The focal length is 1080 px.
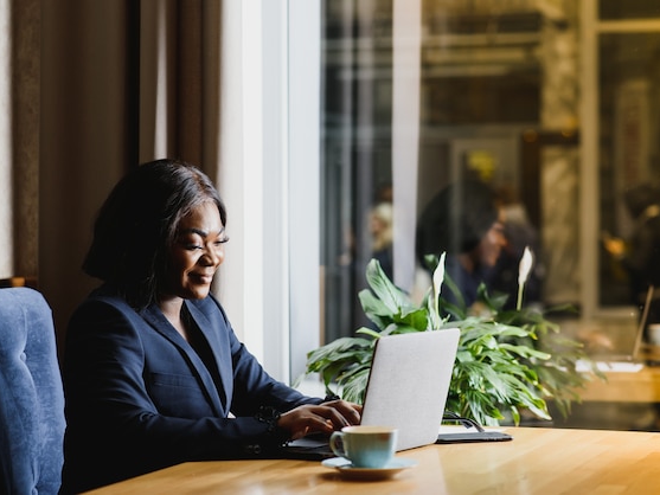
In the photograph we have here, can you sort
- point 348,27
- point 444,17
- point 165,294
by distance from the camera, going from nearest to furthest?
point 165,294
point 348,27
point 444,17

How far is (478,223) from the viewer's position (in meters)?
4.03

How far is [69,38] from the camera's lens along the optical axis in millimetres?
3027

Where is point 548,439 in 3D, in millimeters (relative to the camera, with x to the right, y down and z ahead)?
(432, 382, 2140)

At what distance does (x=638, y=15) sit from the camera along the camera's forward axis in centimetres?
376

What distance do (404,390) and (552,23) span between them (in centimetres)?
305

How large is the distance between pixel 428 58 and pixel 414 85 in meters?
0.31

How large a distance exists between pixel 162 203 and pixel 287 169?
1.09m

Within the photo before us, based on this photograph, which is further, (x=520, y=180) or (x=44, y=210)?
(x=520, y=180)

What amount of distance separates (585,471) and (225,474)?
61 cm

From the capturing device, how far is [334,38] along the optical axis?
3564 millimetres

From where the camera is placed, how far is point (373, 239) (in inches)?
142

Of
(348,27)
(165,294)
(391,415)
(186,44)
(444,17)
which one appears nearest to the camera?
(391,415)

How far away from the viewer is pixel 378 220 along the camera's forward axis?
3595 millimetres

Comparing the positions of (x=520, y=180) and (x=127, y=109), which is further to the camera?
(x=520, y=180)

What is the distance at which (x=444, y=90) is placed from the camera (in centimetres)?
488

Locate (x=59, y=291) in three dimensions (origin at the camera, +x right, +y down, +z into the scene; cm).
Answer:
(-76, 13, 306)

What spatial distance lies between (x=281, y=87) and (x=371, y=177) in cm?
47

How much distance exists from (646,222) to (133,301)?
206cm

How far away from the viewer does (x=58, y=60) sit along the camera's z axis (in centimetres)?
302

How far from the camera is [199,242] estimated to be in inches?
94.2

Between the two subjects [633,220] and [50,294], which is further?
[633,220]

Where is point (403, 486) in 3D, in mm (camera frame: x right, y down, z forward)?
(115, 375, 1694)
